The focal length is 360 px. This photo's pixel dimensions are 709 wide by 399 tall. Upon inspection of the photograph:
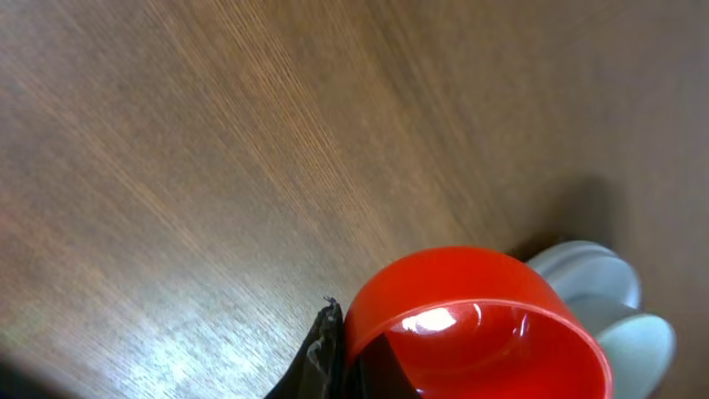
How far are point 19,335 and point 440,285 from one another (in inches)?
10.94

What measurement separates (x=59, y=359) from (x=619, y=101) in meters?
0.469

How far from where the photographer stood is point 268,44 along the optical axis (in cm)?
20.8

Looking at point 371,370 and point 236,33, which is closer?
point 371,370

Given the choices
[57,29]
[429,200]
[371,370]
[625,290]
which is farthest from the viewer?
[625,290]

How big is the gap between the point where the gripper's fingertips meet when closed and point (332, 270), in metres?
0.181

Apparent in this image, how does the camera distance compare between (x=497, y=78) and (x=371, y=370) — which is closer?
(x=371, y=370)

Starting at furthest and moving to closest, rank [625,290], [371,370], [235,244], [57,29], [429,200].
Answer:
[625,290] > [429,200] > [235,244] > [57,29] > [371,370]

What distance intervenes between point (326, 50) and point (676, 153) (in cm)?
36.3

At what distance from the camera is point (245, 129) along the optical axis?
221 millimetres

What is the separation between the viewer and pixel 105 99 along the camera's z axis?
193 mm

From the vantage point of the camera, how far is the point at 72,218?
0.684ft

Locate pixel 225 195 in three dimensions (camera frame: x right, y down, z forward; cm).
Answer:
(-8.3, -0.3, 23.1)

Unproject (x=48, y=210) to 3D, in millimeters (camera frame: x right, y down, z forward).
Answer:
(-175, 6, 203)

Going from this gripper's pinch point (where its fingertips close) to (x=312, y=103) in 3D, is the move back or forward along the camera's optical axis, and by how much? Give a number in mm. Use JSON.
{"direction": "forward", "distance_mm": 132}

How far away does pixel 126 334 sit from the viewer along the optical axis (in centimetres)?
24.3

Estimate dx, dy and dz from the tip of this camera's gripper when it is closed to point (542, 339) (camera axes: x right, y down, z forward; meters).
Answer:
(0.052, 0.005, 0.003)

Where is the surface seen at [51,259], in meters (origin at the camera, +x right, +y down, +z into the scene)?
(-0.182, 0.036, 0.213)

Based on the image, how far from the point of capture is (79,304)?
0.742 feet

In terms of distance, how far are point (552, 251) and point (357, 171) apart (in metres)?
0.203

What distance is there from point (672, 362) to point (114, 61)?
2.351ft

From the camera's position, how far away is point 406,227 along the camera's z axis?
282 mm

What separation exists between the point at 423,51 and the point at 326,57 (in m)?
0.066

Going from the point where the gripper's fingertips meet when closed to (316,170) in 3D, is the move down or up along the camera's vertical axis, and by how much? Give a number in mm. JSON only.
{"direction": "up", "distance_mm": 54}

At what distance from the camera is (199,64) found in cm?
20.1

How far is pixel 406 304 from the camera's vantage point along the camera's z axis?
7.4 centimetres

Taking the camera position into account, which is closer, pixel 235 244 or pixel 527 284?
pixel 527 284
